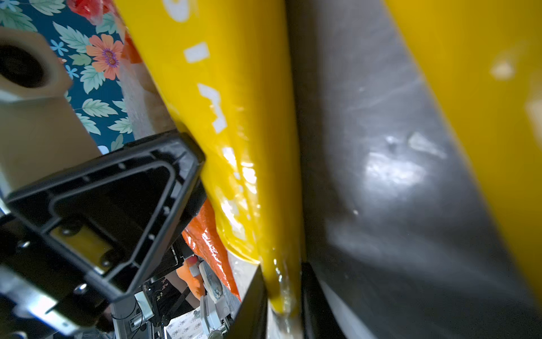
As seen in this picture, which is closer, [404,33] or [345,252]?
[404,33]

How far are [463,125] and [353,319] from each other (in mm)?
88

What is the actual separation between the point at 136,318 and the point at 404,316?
3.509 ft

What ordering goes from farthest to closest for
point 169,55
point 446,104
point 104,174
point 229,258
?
1. point 229,258
2. point 104,174
3. point 169,55
4. point 446,104

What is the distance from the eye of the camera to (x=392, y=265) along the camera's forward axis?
0.197 ft

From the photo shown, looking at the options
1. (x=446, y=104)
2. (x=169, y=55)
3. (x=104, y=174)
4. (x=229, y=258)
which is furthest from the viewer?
(x=229, y=258)

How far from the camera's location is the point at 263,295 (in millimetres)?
71

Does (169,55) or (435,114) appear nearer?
(435,114)

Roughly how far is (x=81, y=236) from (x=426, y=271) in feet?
0.441

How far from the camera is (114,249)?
90mm

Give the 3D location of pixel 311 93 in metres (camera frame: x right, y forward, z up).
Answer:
(0.009, 0.061, 0.021)

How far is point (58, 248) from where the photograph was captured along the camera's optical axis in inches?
3.22

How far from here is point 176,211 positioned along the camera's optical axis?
0.084 metres

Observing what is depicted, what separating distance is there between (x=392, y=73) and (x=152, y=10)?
7.0 cm

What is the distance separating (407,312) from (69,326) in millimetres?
140

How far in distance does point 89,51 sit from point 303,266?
73.3cm

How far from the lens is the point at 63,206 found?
0.083 m

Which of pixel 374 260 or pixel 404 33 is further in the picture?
pixel 374 260

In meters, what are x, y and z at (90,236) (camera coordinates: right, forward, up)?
(-0.089, 0.087, -0.031)

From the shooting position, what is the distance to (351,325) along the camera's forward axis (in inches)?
3.50

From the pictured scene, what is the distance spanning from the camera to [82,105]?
0.512m

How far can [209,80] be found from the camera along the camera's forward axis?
5.3 cm

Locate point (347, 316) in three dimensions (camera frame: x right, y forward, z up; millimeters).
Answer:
(30, 89, -67)
